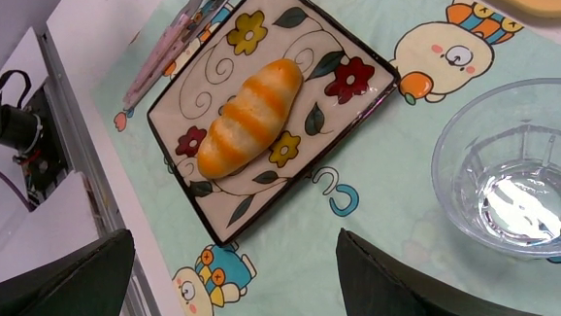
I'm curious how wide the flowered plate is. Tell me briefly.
It's about 213 millimetres across.

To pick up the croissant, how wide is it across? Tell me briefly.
About 55 millimetres across.

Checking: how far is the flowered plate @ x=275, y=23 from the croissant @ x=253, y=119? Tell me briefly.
Estimated: 122 millimetres.

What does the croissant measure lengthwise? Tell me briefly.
Roughly 133 millimetres at its longest.

